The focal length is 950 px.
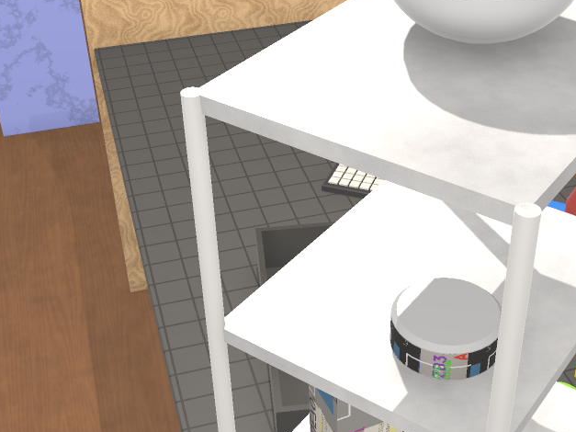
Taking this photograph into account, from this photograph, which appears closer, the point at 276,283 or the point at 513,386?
the point at 513,386

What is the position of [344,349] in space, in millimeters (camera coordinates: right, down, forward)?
(44, 102, 727)

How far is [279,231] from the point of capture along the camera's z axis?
1.45 metres

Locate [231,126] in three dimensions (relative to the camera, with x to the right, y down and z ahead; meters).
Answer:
(-0.109, -0.175, 1.865)

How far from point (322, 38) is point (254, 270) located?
82.8 centimetres

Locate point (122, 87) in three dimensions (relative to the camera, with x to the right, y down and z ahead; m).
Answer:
(-0.345, -0.268, 2.011)

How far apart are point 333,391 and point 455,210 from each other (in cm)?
24.6

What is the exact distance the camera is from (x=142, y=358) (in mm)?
2367

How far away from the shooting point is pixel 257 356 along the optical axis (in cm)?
74.2

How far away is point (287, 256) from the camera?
1.48 m

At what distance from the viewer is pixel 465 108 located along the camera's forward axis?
608 millimetres

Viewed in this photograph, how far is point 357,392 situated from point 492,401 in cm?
12.3

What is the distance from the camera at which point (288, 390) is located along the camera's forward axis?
127.6 cm

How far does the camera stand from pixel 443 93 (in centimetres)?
62.5

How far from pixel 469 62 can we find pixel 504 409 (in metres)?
0.24

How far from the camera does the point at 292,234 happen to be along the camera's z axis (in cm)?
146.0

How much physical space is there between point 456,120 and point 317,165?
1145 millimetres

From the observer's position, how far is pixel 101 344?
241.7 centimetres

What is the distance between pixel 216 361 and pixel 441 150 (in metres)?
0.30
